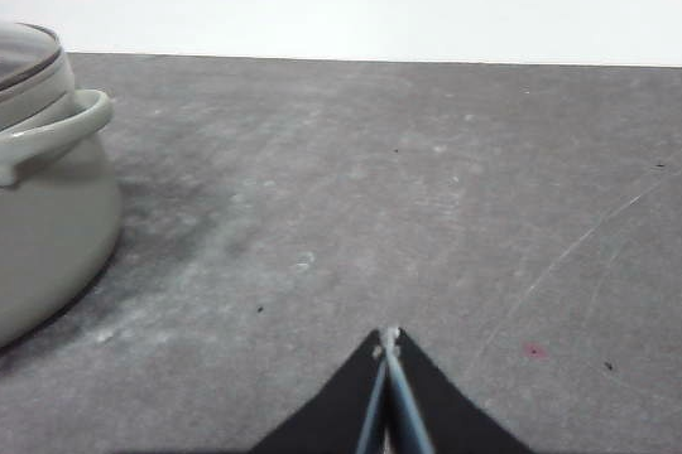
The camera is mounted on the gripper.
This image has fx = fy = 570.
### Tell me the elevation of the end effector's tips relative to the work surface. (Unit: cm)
Approx. 12 centimeters

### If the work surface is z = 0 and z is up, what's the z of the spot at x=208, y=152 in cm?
Approx. 0 centimeters

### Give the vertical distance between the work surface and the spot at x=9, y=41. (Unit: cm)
Approx. 13 centimeters

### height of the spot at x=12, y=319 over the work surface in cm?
Approx. 3 centimeters

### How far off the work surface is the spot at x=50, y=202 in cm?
Approx. 8 centimeters

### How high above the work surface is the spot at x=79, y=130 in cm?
Approx. 12 centimeters

